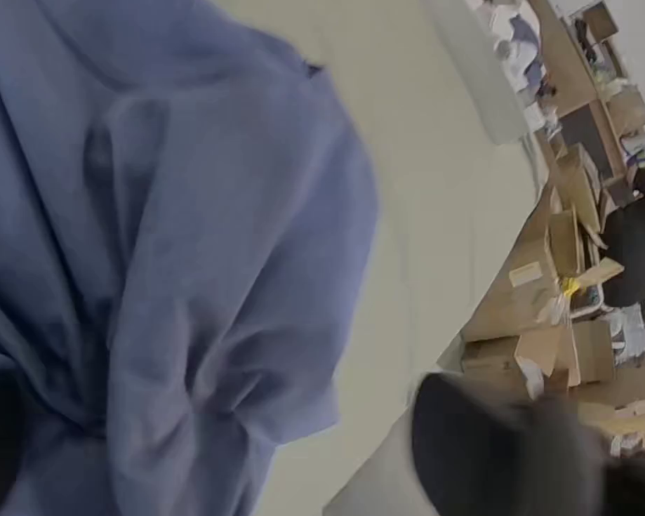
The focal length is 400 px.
1. What's the distance to the surface at <306, 490> from the camera position?
roughly 186mm
2. the camera and the surface at <549, 317> less than 2000mm apart?
yes
3. Which is nearer in depth, the surface at <513, 208> or the surface at <5, 328>?
the surface at <5, 328>
4. Does the gap between the lens and the surface at <102, 27> exceed 200mm?
no
5. The surface at <306, 45> — depth?
roughly 249mm
6. Judging from the image, how far is the surface at <149, 143> from the surface at <549, 317>?
roughly 1310mm
7. Where along the depth axis is the surface at <149, 143>, counting from the camera?
roughly 105mm
8. how far apart the surface at <306, 45> and the surface at <306, 490>
roughly 271mm
